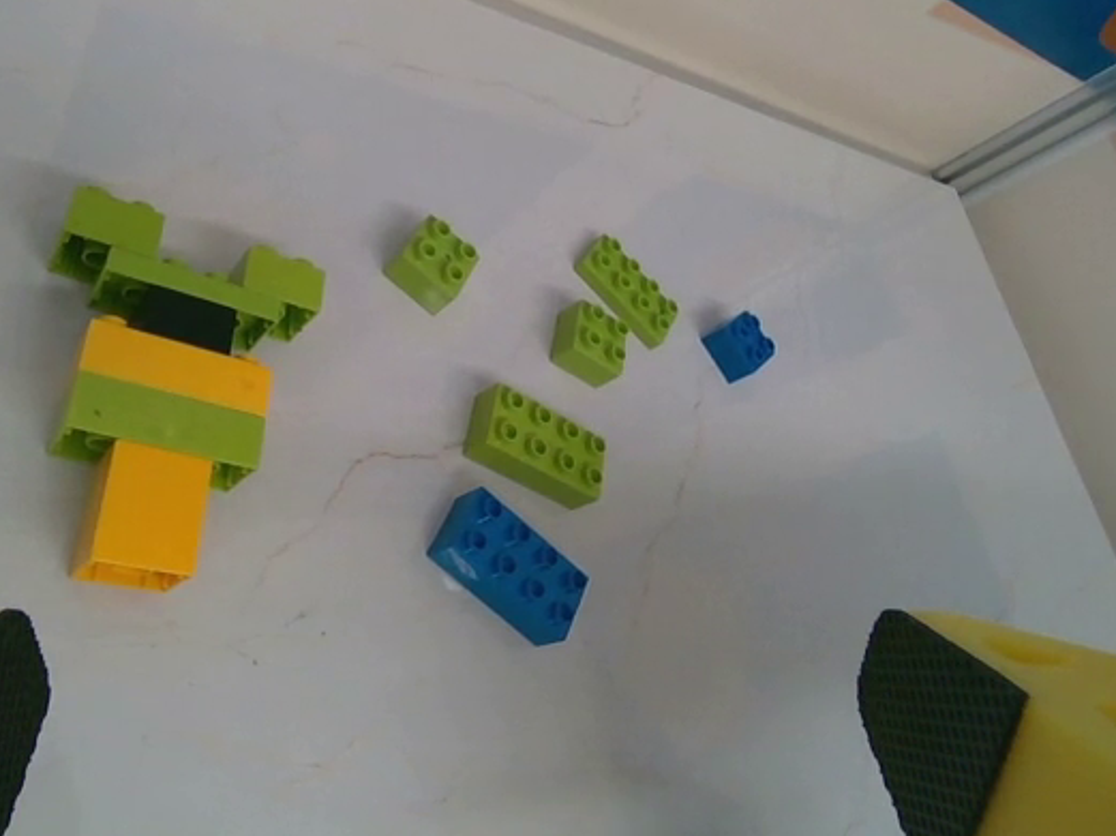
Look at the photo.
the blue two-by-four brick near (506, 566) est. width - 3.6 centimeters
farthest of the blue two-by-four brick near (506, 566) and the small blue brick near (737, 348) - the small blue brick
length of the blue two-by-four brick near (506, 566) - 6.7 centimeters
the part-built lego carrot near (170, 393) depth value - 27.6 centimeters
